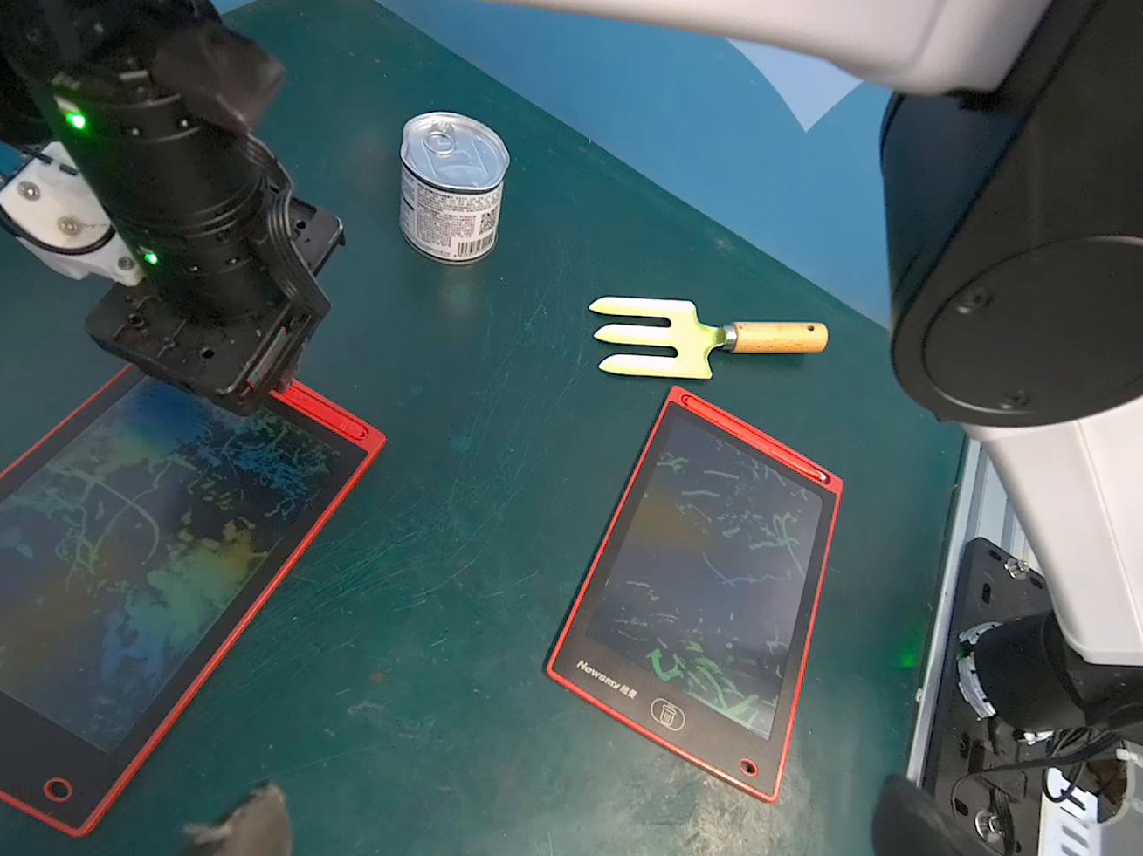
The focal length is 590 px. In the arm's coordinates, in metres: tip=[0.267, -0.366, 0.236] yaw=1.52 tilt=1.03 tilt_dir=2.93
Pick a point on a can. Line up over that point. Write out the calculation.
Can: at (454, 156)
Spot straight below the gripper: (465, 821)
Error right in the picture ≈ -0.049 m
Error up in the picture ≈ 0.362 m
Picture right, in the arm's axes = (cos(yaw), sin(yaw)) = (cos(1.52), sin(1.52)) = (0.051, 0.999)
Picture up, in the arm's axes = (-sin(yaw), cos(yaw)) = (-0.999, 0.051)
Move = error right × picture right + error up × picture up = -0.049 × (0.051, 0.999) + 0.362 × (-0.999, 0.051) = (-0.364, -0.030) m
Target = tip + move = (0.267, -0.366) + (-0.364, -0.030) = (-0.097, -0.396) m
Distance to move = √((-0.364)² + (-0.030)²) = 0.365 m
Lined up to begin with (within 0.02 m)? 0.365 ≥ 0.02, so no
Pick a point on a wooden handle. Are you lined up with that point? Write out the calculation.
Wooden handle: at (762, 338)
Spot straight below the gripper: (465, 821)
Error right in the picture ≈ 0.198 m
Error up in the picture ≈ 0.304 m
Picture right, in the arm's axes = (cos(yaw), sin(yaw)) = (cos(1.52), sin(1.52)) = (0.051, 0.999)
Picture up, in the arm's axes = (-sin(yaw), cos(yaw)) = (-0.999, 0.051)
Move = error right × picture right + error up × picture up = 0.198 × (0.051, 0.999) + 0.304 × (-0.999, 0.051) = (-0.294, 0.213) m
Target = tip + move = (0.267, -0.366) + (-0.294, 0.213) = (-0.027, -0.153) m
Distance to move = √((-0.294)² + 0.213²) = 0.363 m
Lined up (within 0.02 m)? 0.363 ≥ 0.02, so no
